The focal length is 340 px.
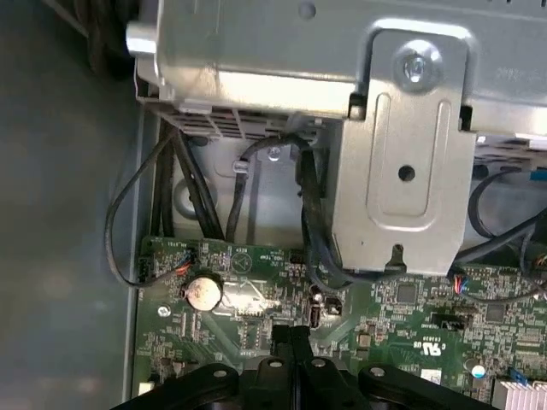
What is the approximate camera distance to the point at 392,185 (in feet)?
0.391

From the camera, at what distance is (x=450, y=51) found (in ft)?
0.383

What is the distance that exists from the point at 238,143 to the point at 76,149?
10.3 cm

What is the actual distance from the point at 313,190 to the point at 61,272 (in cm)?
9.9

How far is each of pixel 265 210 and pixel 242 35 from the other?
0.386ft

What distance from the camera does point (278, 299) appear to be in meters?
0.205

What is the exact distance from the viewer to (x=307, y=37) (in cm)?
11.5

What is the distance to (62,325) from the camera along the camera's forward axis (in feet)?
0.421

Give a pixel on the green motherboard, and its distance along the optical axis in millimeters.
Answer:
(402,325), 209 millimeters

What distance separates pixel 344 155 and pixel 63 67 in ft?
0.328

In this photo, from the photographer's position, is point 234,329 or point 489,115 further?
point 234,329

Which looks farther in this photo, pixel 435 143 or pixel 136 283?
pixel 136 283

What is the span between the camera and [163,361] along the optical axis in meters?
0.205

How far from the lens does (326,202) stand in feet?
0.424

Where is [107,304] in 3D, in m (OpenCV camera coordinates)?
(-0.082, 0.048, 0.167)

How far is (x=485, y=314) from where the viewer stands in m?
0.210

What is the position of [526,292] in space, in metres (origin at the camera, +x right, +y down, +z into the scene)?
(0.160, 0.052, 0.209)

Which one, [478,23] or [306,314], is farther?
[306,314]
